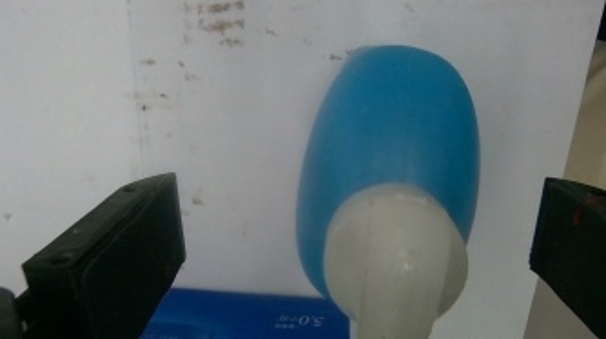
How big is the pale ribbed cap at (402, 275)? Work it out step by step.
Actual size ~ 3.3 cm
Endpoints: (353, 197), (432, 324)
Apparent size = sqrt((432 - 353)**2 + (324 - 197)**2) = 150 px
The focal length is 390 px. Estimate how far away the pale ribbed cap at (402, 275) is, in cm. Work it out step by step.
Depth = focal length * actual size / apparent size = 390 * 3.3 / 150 = 8.6 cm
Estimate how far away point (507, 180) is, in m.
0.276
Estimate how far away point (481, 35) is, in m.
0.251
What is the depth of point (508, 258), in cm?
29.3
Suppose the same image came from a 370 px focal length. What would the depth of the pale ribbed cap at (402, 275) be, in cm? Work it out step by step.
Depth = focal length * actual size / apparent size = 370 * 3.3 / 150 = 8.1 cm
